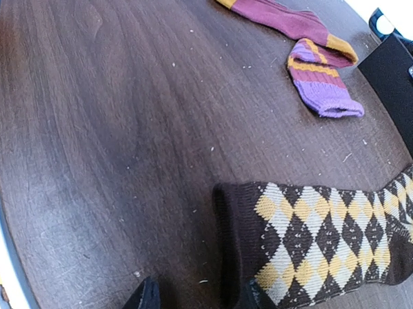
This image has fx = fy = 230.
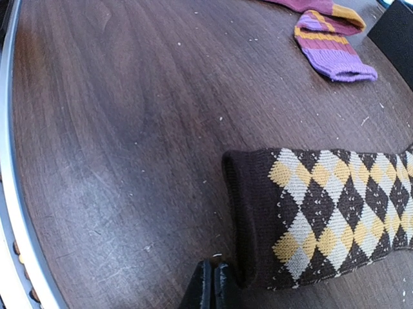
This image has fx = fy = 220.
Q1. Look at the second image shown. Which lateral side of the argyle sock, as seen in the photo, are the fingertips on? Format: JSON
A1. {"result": "left"}

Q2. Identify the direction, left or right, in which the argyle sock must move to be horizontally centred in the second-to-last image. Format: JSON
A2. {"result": "left"}

